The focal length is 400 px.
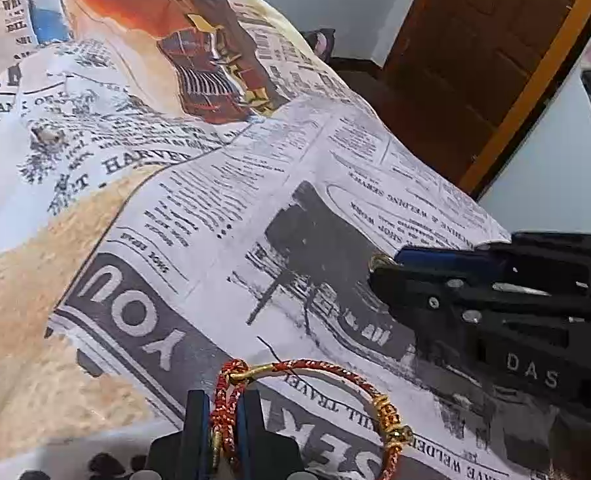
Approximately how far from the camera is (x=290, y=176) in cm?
21.8

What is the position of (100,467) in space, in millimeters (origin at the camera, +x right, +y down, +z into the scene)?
(-51, 60, 85)

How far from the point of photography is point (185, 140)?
0.218m

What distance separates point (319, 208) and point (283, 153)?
0.159ft

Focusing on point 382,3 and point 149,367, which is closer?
point 149,367

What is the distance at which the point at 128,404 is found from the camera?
0.330 feet

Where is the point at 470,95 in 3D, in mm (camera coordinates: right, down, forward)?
(824, -683, 1659)

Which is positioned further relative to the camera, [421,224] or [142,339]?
[421,224]

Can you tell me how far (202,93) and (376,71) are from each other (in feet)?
6.599

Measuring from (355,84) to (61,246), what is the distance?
201.5cm

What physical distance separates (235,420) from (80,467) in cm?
4.7

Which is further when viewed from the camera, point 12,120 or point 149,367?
point 12,120

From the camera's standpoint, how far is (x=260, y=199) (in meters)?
0.192

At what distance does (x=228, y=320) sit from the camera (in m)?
0.136

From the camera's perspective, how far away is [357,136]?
0.945 feet

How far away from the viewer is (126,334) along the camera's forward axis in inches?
4.52

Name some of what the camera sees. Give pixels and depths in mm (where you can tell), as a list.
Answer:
- newspaper-print bedspread [157, 221]: 149 mm
- red-and-gold braided bracelet [315, 365]
- brown door [518, 12]

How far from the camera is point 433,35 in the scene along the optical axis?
5.641 feet
